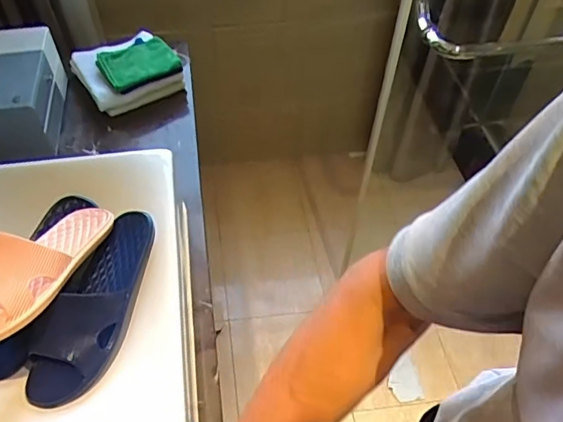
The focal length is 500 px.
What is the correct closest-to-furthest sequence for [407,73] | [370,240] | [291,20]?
[291,20], [407,73], [370,240]

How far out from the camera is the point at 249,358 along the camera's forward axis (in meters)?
1.385

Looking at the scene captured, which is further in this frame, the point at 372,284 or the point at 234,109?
the point at 234,109

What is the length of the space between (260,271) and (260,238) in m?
0.133

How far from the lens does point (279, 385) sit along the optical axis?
0.397 m

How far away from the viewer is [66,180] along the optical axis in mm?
692

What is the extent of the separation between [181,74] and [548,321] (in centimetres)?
80.3

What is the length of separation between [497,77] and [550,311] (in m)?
1.405

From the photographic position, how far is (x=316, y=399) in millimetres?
388

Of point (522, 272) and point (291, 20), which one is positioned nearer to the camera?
point (522, 272)

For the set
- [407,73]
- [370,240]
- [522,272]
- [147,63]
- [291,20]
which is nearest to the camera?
[522,272]

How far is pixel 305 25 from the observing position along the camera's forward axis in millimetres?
1169

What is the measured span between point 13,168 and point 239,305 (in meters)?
1.180

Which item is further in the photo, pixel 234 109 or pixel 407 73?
pixel 234 109

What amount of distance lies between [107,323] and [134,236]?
0.127 m

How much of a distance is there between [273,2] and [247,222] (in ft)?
2.361

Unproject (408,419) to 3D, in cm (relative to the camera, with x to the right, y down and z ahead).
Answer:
(32.2, 53.0, 130.5)

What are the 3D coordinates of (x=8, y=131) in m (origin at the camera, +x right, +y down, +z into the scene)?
(-0.442, -0.129, 0.787)

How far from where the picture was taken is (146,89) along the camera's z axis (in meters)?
0.904

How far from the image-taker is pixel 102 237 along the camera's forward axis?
2.119 ft

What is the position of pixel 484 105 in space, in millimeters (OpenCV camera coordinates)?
(604, -314, 1553)

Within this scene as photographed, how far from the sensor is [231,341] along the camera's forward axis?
138.1 centimetres

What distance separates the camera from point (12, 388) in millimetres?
623
